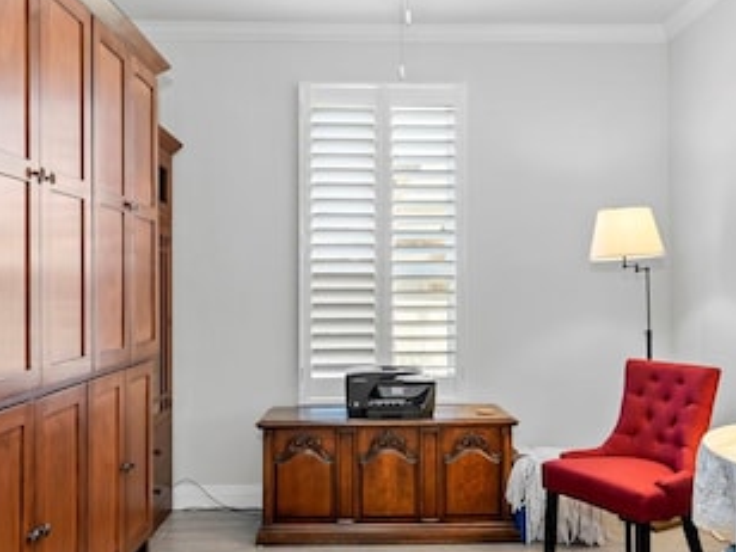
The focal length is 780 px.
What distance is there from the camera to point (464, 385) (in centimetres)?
451

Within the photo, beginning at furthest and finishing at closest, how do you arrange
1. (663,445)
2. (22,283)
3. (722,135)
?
(722,135), (663,445), (22,283)

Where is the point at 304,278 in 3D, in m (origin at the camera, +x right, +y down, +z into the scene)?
(-0.36, 0.02, 4.48)

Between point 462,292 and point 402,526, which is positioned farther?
point 462,292

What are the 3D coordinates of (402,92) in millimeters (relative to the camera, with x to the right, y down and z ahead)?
(197, -1034, 4605)

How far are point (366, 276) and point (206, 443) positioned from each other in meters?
1.34

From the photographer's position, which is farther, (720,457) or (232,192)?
(232,192)

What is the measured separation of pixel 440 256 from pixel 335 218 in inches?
25.2

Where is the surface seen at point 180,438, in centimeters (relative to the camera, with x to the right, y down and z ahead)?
(-108, 94, 443)

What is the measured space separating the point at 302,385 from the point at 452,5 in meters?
2.21

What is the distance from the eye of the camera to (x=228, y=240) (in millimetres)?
4518

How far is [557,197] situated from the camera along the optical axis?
4634mm

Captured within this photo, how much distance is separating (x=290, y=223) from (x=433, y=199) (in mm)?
833

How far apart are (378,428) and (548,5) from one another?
7.93 ft

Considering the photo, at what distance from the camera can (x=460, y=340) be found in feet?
14.8

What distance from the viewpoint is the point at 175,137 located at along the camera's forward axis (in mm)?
4500

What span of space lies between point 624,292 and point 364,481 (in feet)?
6.37

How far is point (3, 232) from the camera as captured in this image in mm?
2166

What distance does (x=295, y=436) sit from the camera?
3.86 m

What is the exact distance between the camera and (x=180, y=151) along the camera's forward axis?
4547 millimetres

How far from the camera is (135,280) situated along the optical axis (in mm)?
3344

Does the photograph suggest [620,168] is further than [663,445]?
Yes

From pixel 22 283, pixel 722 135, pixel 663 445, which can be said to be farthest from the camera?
pixel 722 135
